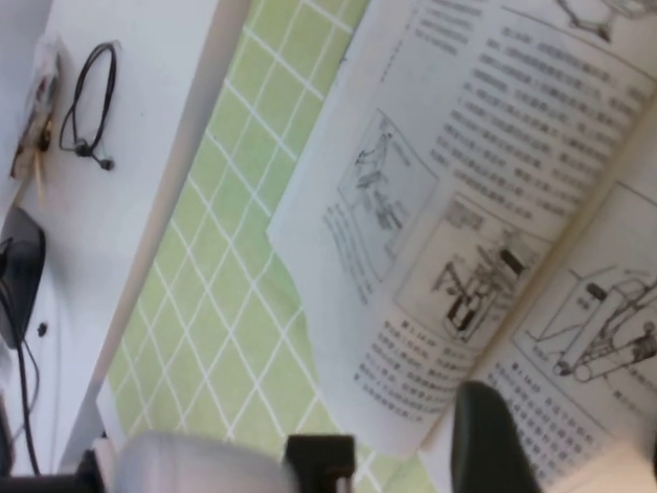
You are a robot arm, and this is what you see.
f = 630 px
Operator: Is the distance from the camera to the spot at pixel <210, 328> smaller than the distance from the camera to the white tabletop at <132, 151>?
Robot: Yes
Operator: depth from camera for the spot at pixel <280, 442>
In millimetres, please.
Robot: 359 millimetres
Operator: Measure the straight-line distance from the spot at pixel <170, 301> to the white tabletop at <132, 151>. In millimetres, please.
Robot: 198 millimetres
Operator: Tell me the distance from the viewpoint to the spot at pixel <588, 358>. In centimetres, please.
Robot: 20.4 centimetres
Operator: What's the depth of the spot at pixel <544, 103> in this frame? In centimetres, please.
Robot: 19.9 centimetres
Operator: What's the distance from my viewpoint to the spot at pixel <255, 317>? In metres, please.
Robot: 0.399 metres
